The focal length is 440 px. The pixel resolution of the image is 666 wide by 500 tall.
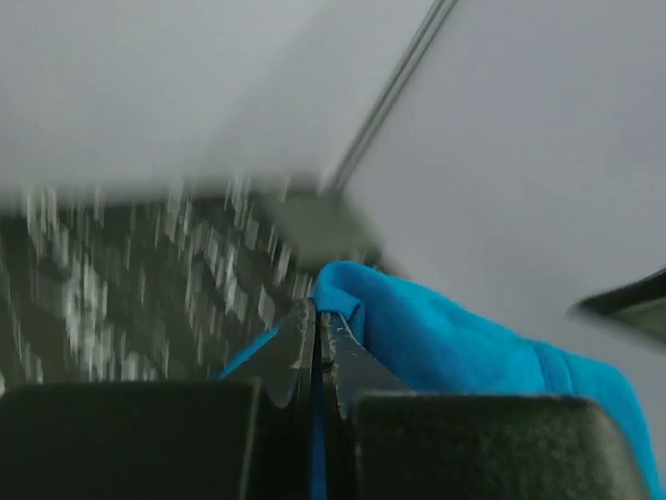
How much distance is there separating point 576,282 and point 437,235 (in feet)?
0.909

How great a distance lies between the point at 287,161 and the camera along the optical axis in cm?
93.2

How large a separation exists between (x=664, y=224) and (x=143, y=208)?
0.822 metres

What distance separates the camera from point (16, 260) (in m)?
0.556

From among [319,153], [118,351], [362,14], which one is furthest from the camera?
[319,153]

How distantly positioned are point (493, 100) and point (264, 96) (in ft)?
1.374

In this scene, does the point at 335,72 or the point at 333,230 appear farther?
the point at 333,230

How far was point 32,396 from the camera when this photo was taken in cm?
3.3

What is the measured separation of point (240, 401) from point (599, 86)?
2.757 ft

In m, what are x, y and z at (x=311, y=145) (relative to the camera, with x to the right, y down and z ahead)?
(-0.046, -0.222, 0.939)

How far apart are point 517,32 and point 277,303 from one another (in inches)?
24.60

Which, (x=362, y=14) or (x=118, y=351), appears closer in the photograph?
(x=118, y=351)

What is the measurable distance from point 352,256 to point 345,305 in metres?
0.727

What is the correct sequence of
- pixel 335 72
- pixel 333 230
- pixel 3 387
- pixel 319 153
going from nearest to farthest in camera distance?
pixel 3 387 → pixel 335 72 → pixel 333 230 → pixel 319 153

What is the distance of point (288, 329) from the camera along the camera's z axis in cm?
11.4

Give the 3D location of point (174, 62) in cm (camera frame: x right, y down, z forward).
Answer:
(-21.9, -25.8, 60.5)

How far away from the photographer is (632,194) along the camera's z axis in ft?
2.277

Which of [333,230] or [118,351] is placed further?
[333,230]

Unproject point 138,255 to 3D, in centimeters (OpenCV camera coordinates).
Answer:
(-29.2, 0.8, 65.4)

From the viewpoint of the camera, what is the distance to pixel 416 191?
0.957 m

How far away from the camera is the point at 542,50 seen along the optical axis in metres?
0.752

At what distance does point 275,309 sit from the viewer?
27.82 inches

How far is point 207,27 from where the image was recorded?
595 mm
